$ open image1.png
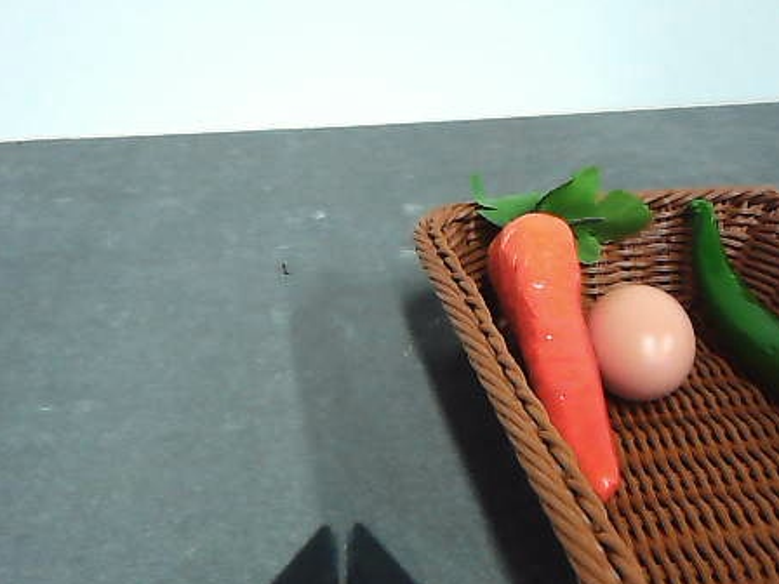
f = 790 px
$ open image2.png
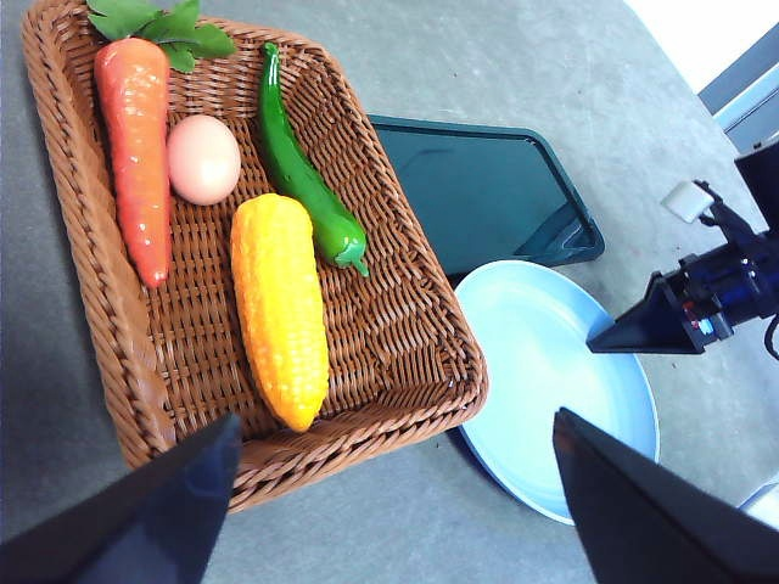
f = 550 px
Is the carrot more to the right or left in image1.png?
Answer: Right.
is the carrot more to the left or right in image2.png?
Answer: Left.
